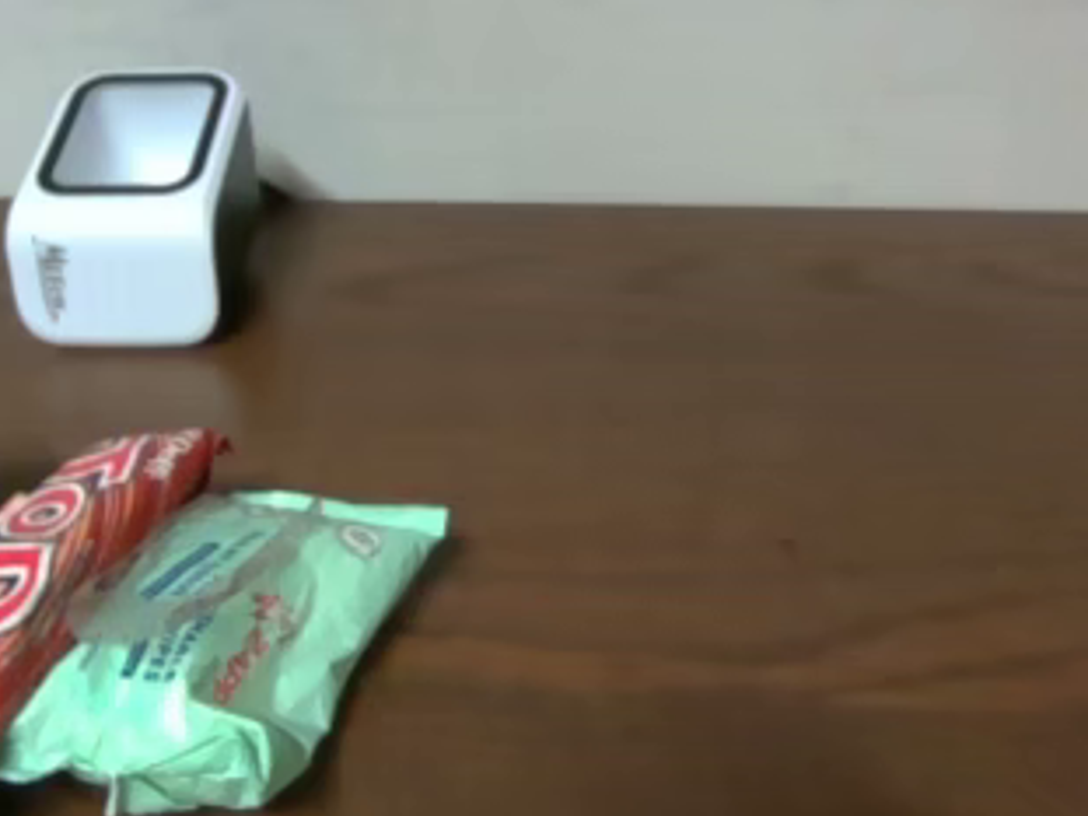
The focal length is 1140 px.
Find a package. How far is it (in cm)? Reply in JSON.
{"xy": [180, 712], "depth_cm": 27.3}
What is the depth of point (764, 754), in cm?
29.9
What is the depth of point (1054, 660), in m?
0.324
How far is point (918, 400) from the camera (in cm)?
44.0
